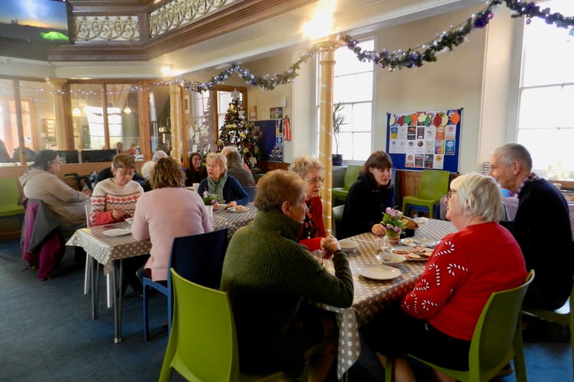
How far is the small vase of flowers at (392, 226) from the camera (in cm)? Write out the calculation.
Opposite edges: (393, 207), (393, 245)
Real size ≈ 22.0 cm
Size in the image = 245 − 207 = 38 px
Focal length ≈ 380 px
Distance = focal length × real size ÷ size in the image = 380 × 22.0 ÷ 38 = 220.0 cm
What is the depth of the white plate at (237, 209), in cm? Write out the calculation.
Opposite edges: (226, 209), (246, 208)
Real size ≈ 18.1 cm
Size in the image = √((246 − 226)² + (209 − 208)²) = 20 px
Distance = focal length × real size ÷ size in the image = 380 × 18.1 ÷ 20 = 343.9 cm
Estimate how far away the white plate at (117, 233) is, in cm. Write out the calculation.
Opposite edges: (102, 233), (131, 230)
Real size ≈ 20.1 cm
Size in the image = √((131 − 102)² + (233 − 230)²) = 29 px
Distance = focal length × real size ÷ size in the image = 380 × 20.1 ÷ 29 = 263.4 cm
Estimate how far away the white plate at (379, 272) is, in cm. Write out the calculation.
Opposite edges: (357, 272), (401, 272)
Real size ≈ 20.7 cm
Size in the image = 401 − 357 = 44 px
Distance = focal length × real size ÷ size in the image = 380 × 20.7 ÷ 44 = 178.8 cm
